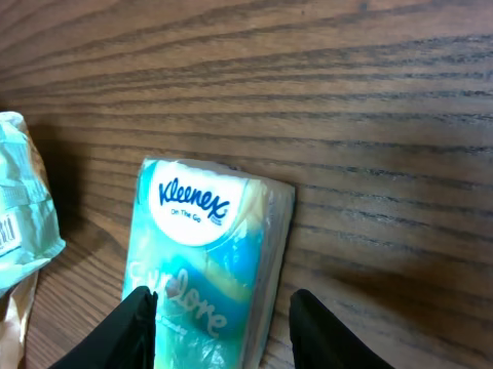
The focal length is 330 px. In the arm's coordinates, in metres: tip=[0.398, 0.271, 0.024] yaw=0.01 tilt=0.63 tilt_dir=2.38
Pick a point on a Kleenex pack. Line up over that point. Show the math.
Kleenex pack: at (205, 246)
Spot straight below the gripper: (240, 298)
Error right in the image ≈ -0.011 m
Error up in the image ≈ 0.015 m
Image right, in the arm's axes = (cos(yaw), sin(yaw)) = (cos(0.01), sin(0.01)) = (1.000, 0.010)
Image up, in the arm's axes = (-sin(yaw), cos(yaw)) = (-0.010, 1.000)
Move = error right × image right + error up × image up = -0.011 × (1.000, 0.010) + 0.015 × (-0.010, 1.000) = (-0.011, 0.015) m
Target = tip + move = (0.398, 0.271) + (-0.011, 0.015) = (0.387, 0.286) m
Distance to move = √((-0.011)² + 0.015²) = 0.019 m
Already lined up (within 0.02 m)? 0.019 < 0.02, so yes
